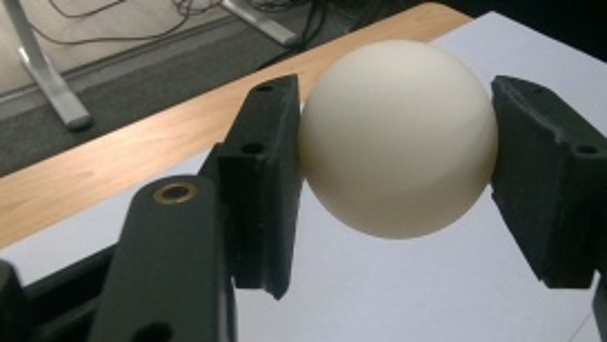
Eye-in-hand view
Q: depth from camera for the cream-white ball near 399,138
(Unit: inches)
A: The cream-white ball near 399,138 sits about 3.8 in away.
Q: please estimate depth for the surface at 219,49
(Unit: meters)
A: 1.920 m.
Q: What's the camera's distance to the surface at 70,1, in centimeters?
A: Estimated at 220.9 cm.
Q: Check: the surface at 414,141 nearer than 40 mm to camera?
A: no
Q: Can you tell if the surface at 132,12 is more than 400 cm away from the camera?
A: no
